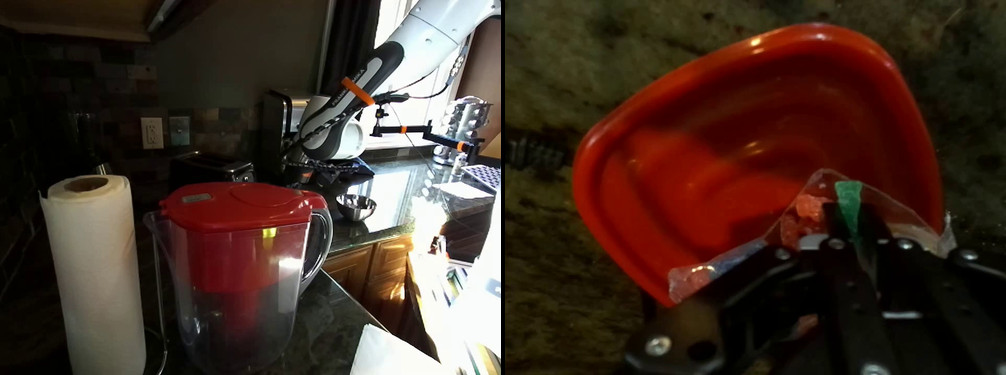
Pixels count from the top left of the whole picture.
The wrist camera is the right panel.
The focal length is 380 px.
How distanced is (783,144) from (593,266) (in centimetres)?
12.8

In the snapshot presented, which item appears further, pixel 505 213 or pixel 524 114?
pixel 505 213

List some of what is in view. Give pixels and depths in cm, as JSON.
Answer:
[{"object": "green gummy", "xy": [848, 195], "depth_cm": 15.4}, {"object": "red dish", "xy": [675, 177], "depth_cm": 17.1}]

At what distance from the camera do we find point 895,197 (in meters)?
0.177

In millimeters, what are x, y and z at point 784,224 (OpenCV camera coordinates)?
(14, 17, 178)

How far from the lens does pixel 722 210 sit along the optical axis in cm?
18.3

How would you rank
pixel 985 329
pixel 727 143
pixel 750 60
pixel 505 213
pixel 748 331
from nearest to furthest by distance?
pixel 985 329 < pixel 748 331 < pixel 750 60 < pixel 727 143 < pixel 505 213

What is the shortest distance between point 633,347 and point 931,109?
0.485ft

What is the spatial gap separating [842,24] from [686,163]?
0.085 metres

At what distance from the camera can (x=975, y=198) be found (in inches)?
7.57

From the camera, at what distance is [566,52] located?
14.9 centimetres

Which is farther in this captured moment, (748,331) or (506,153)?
(506,153)

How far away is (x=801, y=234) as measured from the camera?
17.3 centimetres

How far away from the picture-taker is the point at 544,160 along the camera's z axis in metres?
0.161

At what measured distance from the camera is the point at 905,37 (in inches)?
5.77

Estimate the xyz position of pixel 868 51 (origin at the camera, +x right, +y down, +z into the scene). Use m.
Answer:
(0.041, -0.049, 0.137)

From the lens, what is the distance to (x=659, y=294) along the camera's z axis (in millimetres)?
200

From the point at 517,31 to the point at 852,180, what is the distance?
5.46 inches
